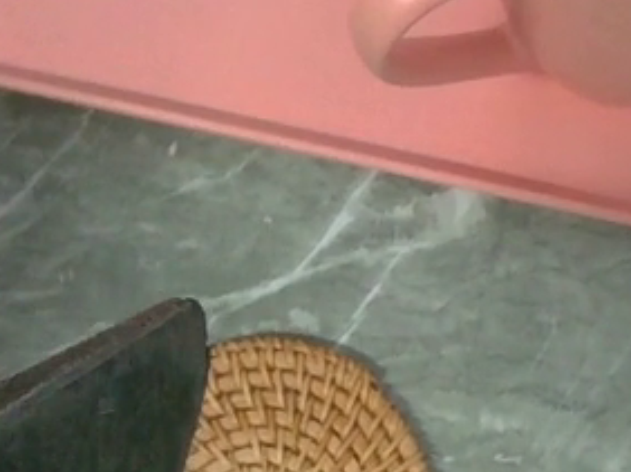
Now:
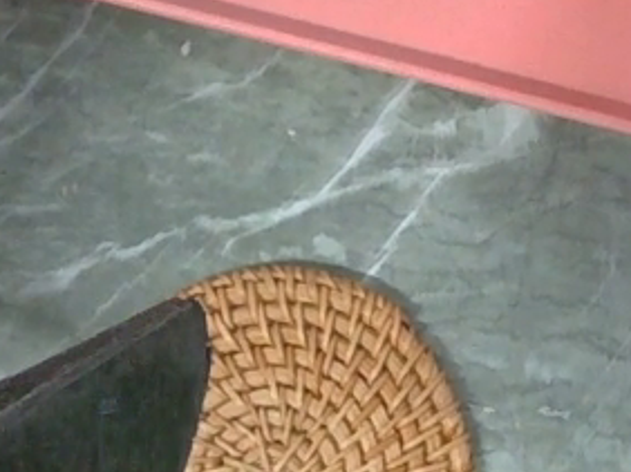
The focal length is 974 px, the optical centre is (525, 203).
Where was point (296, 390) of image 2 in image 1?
[276, 448]
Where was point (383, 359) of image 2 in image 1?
[355, 416]
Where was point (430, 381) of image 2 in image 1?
[397, 434]
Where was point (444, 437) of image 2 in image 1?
out of view
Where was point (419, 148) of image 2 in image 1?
[381, 230]
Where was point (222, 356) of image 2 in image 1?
[209, 420]
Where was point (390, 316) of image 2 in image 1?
[360, 378]
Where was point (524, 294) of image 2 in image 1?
[478, 354]
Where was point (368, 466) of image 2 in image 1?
out of view
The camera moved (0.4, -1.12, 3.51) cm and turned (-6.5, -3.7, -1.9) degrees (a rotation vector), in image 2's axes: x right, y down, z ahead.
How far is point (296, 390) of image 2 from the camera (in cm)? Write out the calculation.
Same point in image 1: (276, 448)
Lens distortion: small
Corrected for the turn = (276, 448) rotated by (6.5, 3.7, 1.9) degrees = (341, 324)
Disparity in y = 324 - 390 = -66 px
Pixels from centre = 324 - 203 = 121 px
Depth = (focal length * move down - pixels from centre * move ahead) / disparity = (974 * (-1.12) - 121 * 3.51) / (-66) = (-1090.88 - 424.71) / (-66) = -1515.59 / (-66) = 23.0 cm
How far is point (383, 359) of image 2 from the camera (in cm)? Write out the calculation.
Same point in image 1: (355, 416)
Lens distortion: small
Corrected for the turn = (355, 416) rotated by (6.5, 3.7, 1.9) degrees = (417, 297)
Disparity in y = 297 - 359 = -62 px
Pixels from centre = 297 - 203 = 94 px
Depth = (focal length * move down - pixels from centre * move ahead) / disparity = (974 * (-1.12) - 94 * 3.51) / (-62) = (-1090.88 - 329.94) / (-62) = -1420.82 / (-62) = 22.9 cm
